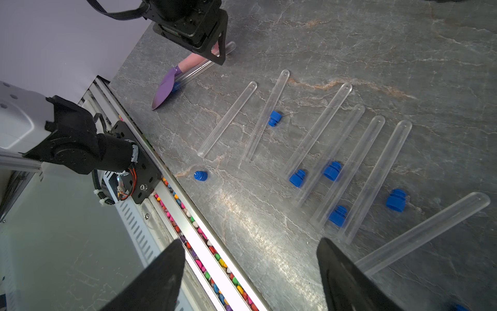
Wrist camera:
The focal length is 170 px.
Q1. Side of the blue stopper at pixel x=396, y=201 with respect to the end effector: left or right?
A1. Right

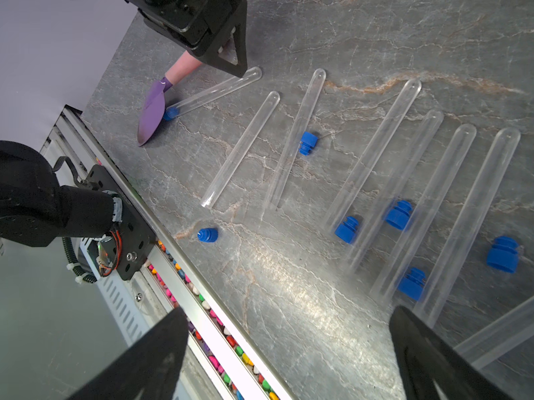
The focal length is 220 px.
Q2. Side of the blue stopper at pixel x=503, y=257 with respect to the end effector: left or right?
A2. Right

